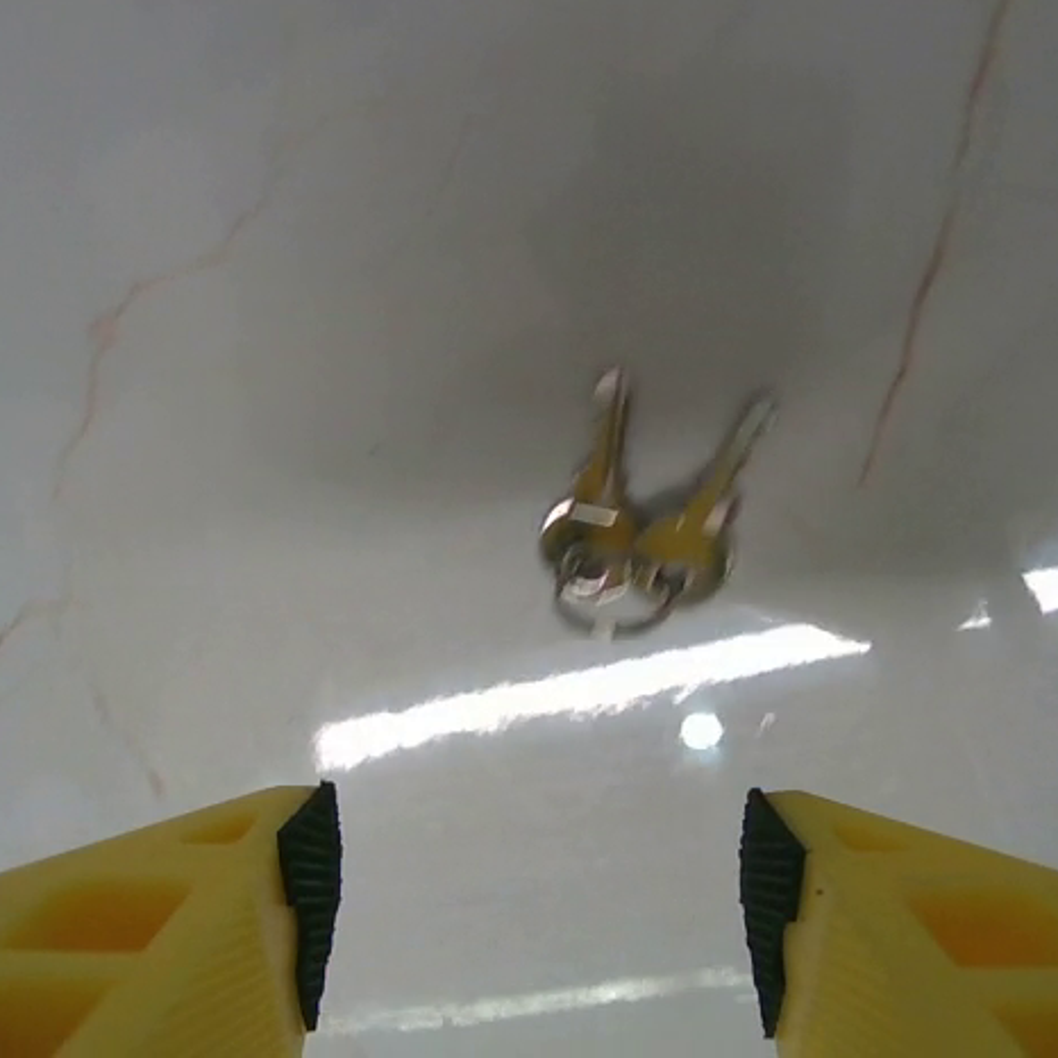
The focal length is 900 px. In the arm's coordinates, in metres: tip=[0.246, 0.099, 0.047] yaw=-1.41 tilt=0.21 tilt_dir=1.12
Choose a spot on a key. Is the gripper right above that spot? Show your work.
Key: pixel (682, 552)
Spot straight below the gripper: (584, 670)
Offset right in the image ~ 0.012 m
Offset up in the image ~ 0.019 m
Image right, in the arm's axes = (cos(yaw), sin(yaw)) = (cos(-1.41), sin(-1.41)) = (0.160, -0.987)
Image up, in the arm's axes = (-sin(yaw), cos(yaw)) = (0.987, 0.160)
Move = offset right * image right + offset up * image up = 0.012 * (0.160, -0.987) + 0.019 * (0.987, 0.160) = (0.021, -0.009) m
Goal = tip + move = (0.246, 0.099) + (0.021, -0.009) = (0.267, 0.090) m
Length of the move = sqrt(0.021**2 + (-0.009)**2) = 0.023 m
Lined up (within 0.02 m)? 0.023 >= 0.02, so no
